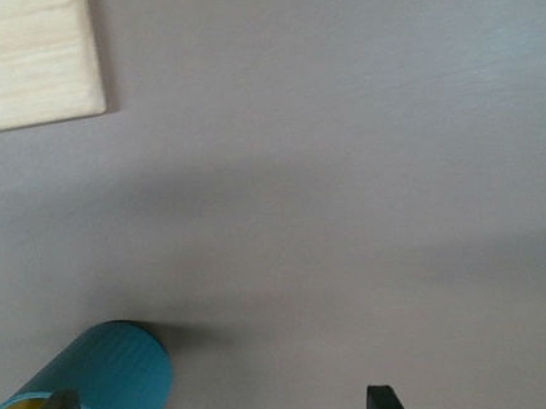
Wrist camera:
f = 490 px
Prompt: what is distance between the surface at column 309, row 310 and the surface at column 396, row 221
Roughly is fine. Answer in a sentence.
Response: I get 8 centimetres.

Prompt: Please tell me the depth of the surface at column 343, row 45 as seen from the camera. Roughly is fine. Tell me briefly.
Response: About 29 centimetres.

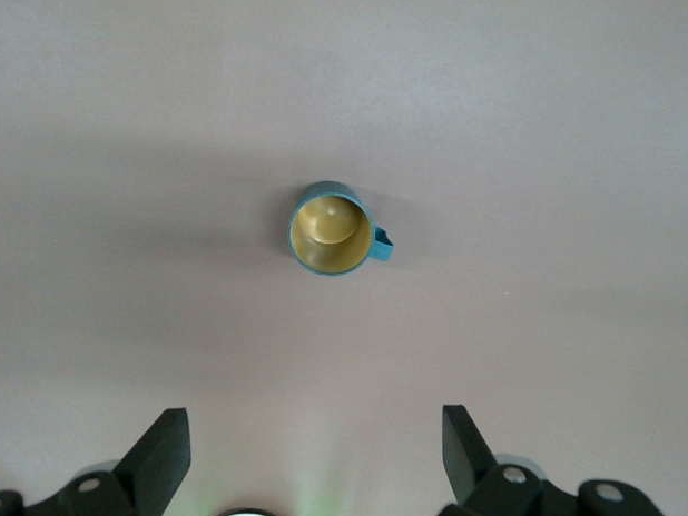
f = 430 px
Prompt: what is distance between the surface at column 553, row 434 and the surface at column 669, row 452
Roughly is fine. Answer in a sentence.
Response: I get 18 centimetres.

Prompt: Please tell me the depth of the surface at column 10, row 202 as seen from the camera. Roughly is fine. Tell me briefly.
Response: About 48 centimetres.

